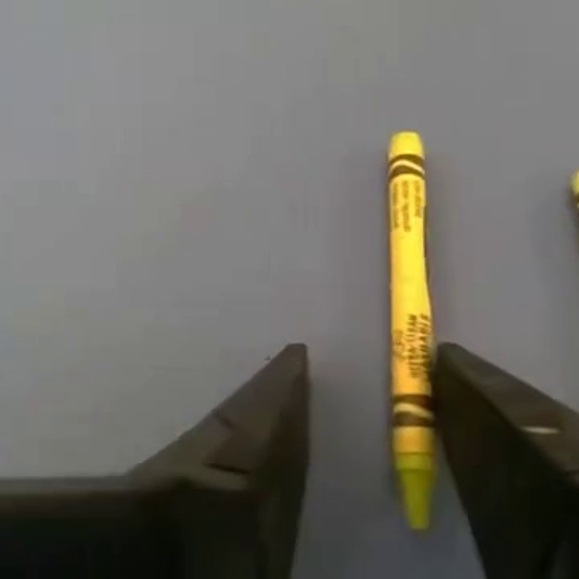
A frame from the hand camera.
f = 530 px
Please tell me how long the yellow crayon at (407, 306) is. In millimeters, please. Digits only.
90
